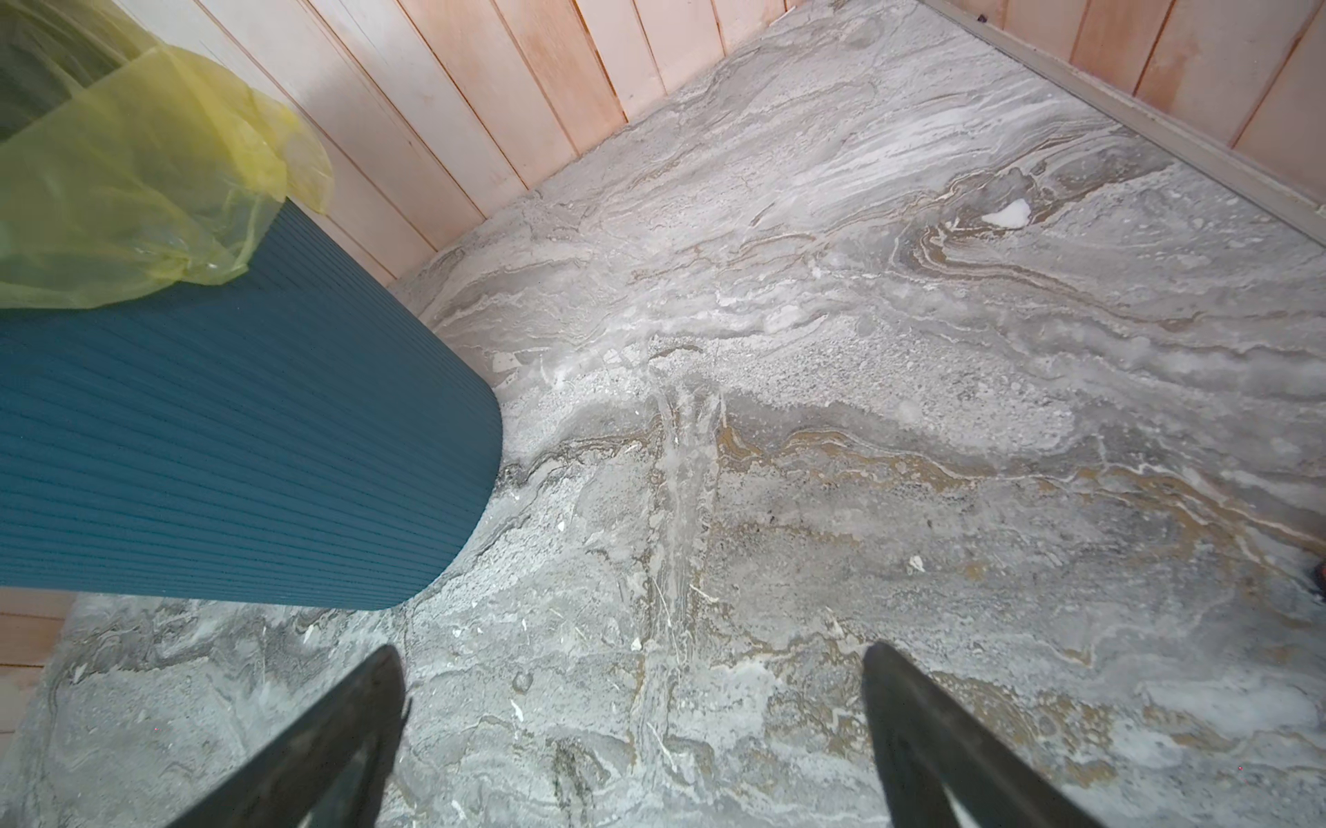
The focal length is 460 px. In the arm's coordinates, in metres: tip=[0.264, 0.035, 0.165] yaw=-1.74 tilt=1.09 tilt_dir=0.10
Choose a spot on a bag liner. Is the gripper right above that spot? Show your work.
Bag liner: at (143, 180)
Going straight down, the gripper lands at: (782, 693)
Offset right in the picture ≈ -0.148 m
Offset up in the picture ≈ 0.147 m
Picture right, in the arm's axes = (cos(yaw), sin(yaw)) = (cos(-1.74), sin(-1.74)) = (-0.168, -0.986)
Picture up, in the arm's axes = (-sin(yaw), cos(yaw)) = (0.986, -0.168)
Move = offset right × picture right + offset up × picture up = -0.148 × (-0.168, -0.986) + 0.147 × (0.986, -0.168) = (0.170, 0.121) m
Target = tip + move = (0.264, 0.035) + (0.170, 0.121) = (0.434, 0.156) m
Distance to move = √(0.170² + 0.121²) = 0.209 m
Lined up (within 0.02 m)? 0.209 ≥ 0.02, so no
